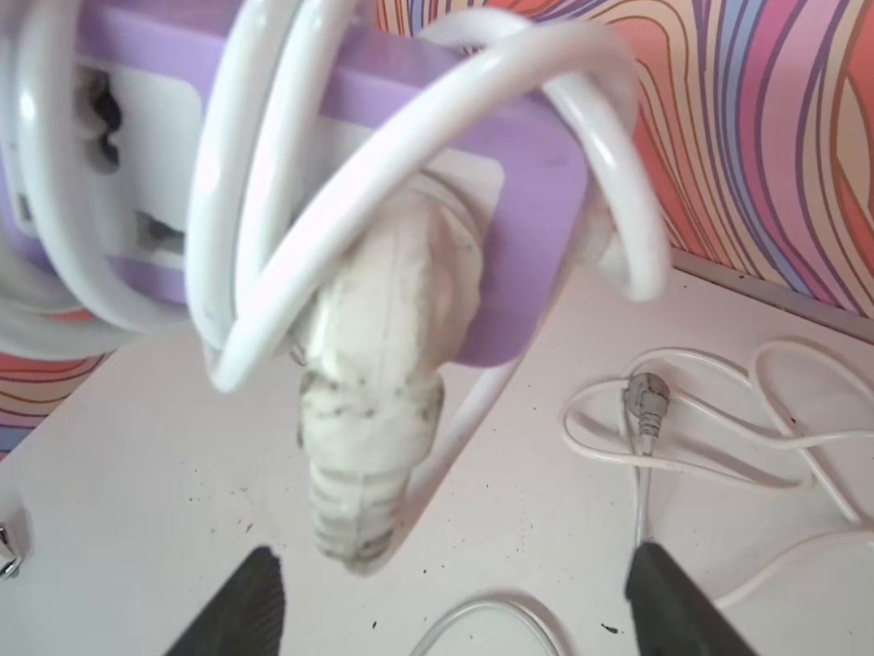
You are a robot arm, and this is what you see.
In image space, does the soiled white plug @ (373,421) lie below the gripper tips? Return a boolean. false
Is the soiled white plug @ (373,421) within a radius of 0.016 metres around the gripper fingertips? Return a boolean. false
